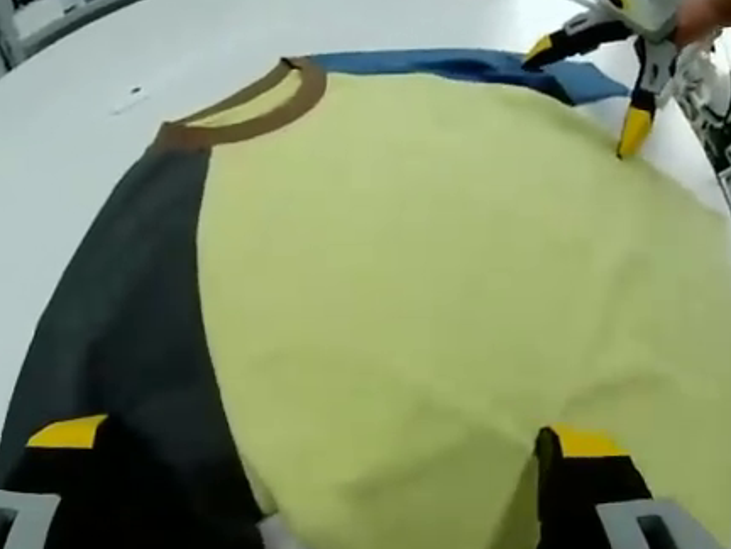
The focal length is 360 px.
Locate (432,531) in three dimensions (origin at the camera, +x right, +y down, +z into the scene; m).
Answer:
(0.024, 0.083, 0.095)

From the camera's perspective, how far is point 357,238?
0.157 meters

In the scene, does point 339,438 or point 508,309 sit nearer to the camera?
point 339,438

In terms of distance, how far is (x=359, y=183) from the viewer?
0.177m

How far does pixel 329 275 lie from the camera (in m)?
0.145

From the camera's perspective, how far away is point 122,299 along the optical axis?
0.129m

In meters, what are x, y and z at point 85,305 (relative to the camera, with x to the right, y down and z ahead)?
(-0.124, 0.014, 0.124)

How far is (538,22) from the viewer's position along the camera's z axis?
528 mm

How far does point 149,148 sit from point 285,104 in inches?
3.70

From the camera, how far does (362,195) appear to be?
0.564ft

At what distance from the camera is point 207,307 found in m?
0.131

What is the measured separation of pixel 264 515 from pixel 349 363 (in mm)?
62

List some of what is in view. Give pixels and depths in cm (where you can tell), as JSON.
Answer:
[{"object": "garment", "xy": [462, 273], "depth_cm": 15.2}, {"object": "large round white table", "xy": [5, 188]}, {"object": "brown collar", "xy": [269, 109], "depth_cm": 21.2}, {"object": "dark grey sleeve", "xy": [124, 324], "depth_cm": 12.3}]

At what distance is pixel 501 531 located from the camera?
9.4 centimetres

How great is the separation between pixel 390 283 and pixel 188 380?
8.7 cm

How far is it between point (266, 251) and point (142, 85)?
248 mm

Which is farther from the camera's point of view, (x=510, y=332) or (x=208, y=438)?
(x=510, y=332)

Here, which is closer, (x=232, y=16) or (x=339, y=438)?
(x=339, y=438)
